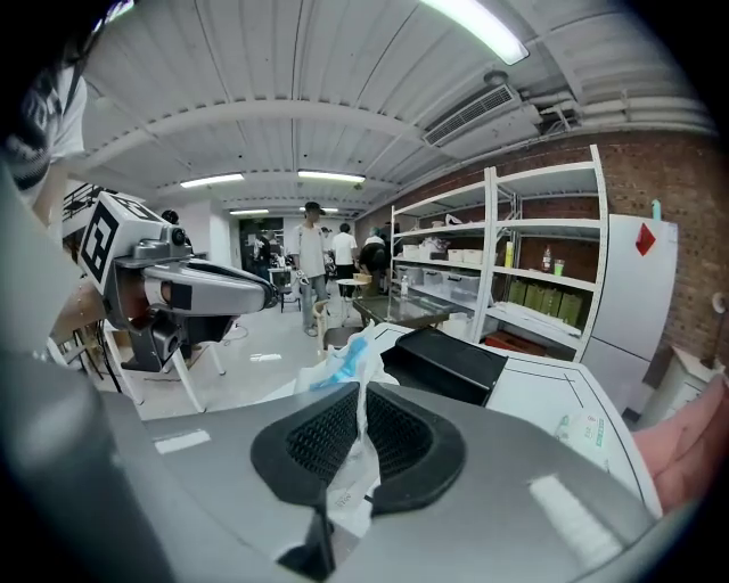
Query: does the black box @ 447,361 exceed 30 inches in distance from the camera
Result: No
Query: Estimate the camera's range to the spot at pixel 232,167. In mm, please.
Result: Around 2384 millimeters
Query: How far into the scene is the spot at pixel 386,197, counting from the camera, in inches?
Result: Around 173.1 inches
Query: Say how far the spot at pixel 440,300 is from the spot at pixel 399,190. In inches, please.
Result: Around 123.1 inches
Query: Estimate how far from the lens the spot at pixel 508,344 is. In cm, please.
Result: Around 143.8 centimeters
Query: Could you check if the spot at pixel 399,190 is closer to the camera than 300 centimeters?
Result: No
